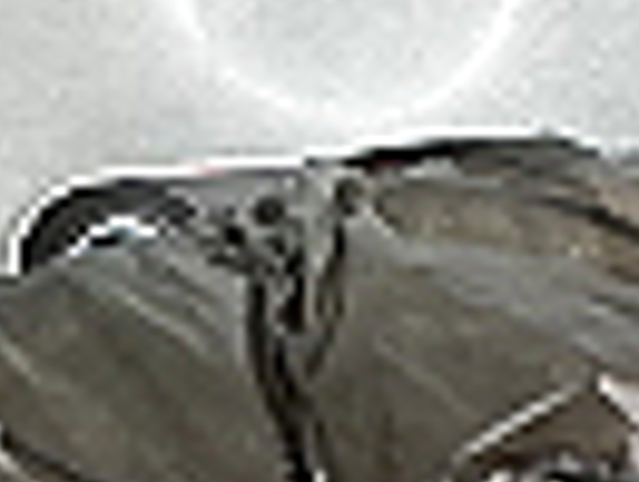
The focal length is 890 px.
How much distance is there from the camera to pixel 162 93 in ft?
2.48

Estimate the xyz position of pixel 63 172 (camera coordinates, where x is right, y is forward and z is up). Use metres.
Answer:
(-0.203, 0.727, 0.054)

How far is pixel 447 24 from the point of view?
828 mm

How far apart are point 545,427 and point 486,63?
0.75 metres

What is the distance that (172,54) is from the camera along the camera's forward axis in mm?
764

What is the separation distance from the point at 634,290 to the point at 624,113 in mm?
770

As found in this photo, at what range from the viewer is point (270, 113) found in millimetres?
776

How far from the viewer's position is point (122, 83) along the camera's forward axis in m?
0.75

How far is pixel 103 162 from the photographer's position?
2.415 feet

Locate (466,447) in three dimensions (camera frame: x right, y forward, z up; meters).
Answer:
(0.019, 0.114, -0.027)

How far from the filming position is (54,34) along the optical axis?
0.74 metres

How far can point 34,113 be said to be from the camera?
73.2 cm

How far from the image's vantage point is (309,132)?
0.78 metres

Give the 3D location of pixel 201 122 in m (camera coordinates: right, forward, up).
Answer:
(-0.098, 0.760, 0.098)

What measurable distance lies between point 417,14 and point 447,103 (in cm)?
8.5
